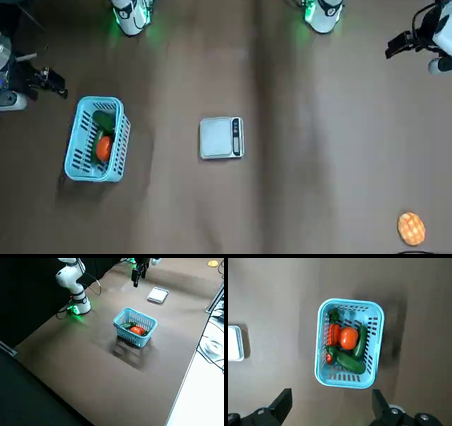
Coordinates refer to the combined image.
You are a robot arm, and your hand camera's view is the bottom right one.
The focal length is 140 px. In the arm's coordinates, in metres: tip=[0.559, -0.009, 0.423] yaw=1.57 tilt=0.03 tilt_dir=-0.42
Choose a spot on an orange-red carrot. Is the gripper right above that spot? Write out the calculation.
Orange-red carrot: pixel (333, 334)
Going straight down, the gripper lands at: (339, 343)
Offset right in the picture ≈ -0.024 m
Offset up in the picture ≈ 0.031 m
Picture right, in the arm's axes = (cos(yaw), sin(yaw)) = (cos(1.57), sin(1.57)) = (0.001, 1.000)
Picture up, in the arm's axes = (-sin(yaw), cos(yaw)) = (-1.000, 0.001)
Move = offset right * picture right + offset up * picture up = -0.024 * (0.001, 1.000) + 0.031 * (-1.000, 0.001) = (-0.031, -0.024) m
Goal = tip + move = (0.559, -0.009) + (-0.031, -0.024) = (0.528, -0.033) m
Length of the move = sqrt((-0.031)^2 + (-0.024)^2) = 0.039 m
Lined up (within 0.02 m)? 0.039 >= 0.02, so no
